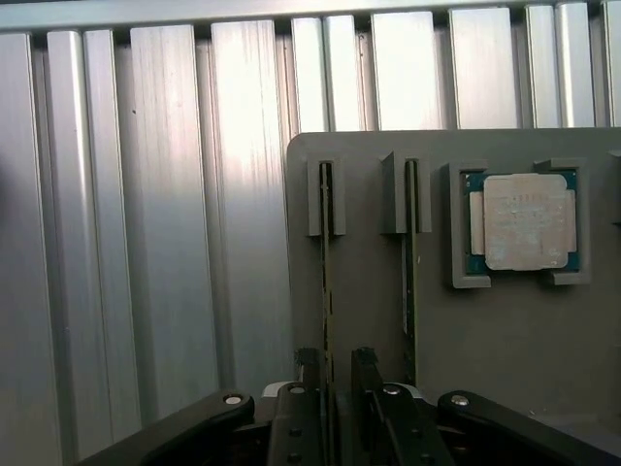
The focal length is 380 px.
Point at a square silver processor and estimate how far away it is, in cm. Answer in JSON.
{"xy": [525, 232], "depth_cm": 17.0}
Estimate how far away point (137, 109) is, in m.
0.188
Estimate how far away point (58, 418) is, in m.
0.185
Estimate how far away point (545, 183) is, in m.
0.170
